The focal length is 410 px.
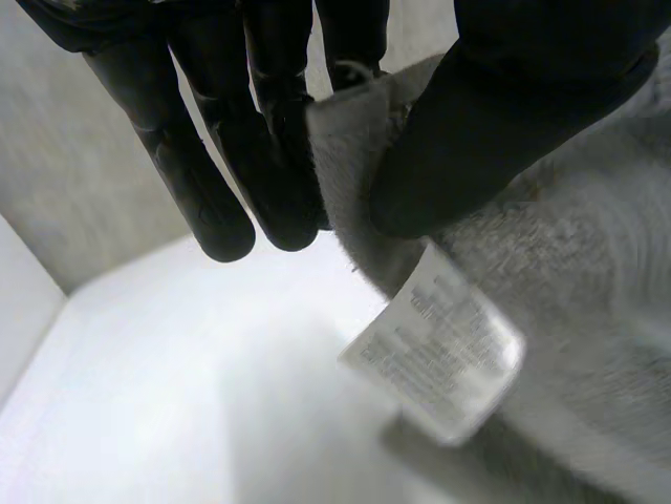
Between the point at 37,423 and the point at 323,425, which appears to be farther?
the point at 37,423

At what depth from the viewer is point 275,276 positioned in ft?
1.491

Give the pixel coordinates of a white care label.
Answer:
(434, 356)

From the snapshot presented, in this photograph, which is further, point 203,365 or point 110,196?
point 110,196

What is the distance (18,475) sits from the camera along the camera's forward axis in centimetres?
31.4

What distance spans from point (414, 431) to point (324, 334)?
123mm

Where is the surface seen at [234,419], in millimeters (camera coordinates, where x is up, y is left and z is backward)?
(-113, 70, -282)

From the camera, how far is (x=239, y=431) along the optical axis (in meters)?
0.270

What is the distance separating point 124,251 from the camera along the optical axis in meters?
0.682

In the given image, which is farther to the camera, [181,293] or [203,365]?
[181,293]

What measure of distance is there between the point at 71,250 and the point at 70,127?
0.192 m

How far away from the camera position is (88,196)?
2.088 feet

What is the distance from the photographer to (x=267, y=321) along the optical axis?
37.8 centimetres

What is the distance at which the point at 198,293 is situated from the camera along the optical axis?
483 mm

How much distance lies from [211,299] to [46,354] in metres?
0.225

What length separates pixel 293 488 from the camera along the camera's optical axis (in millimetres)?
220

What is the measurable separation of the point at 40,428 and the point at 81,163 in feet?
1.346

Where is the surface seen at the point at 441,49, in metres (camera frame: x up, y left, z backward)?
(0.368, -0.189, -0.732)
